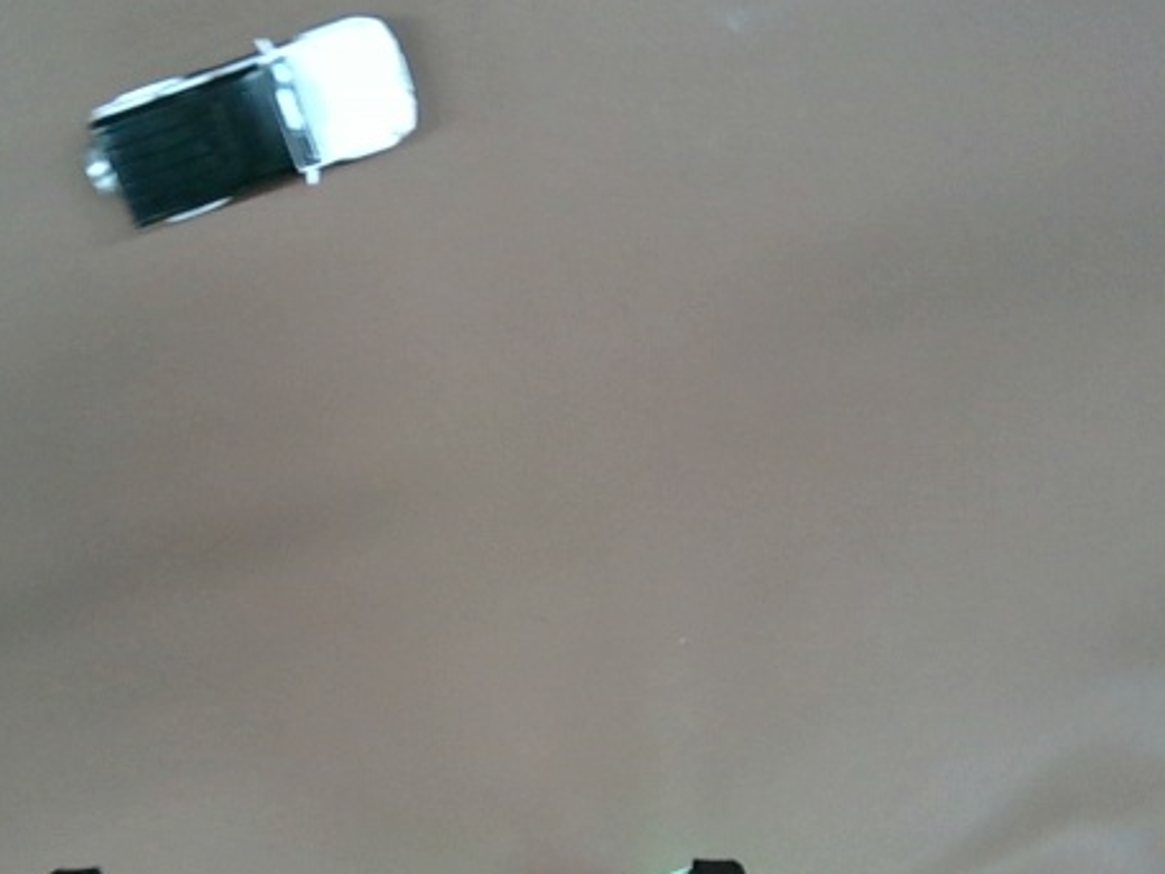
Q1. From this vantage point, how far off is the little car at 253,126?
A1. 40.5 cm

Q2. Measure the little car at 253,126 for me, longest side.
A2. 14.0 cm

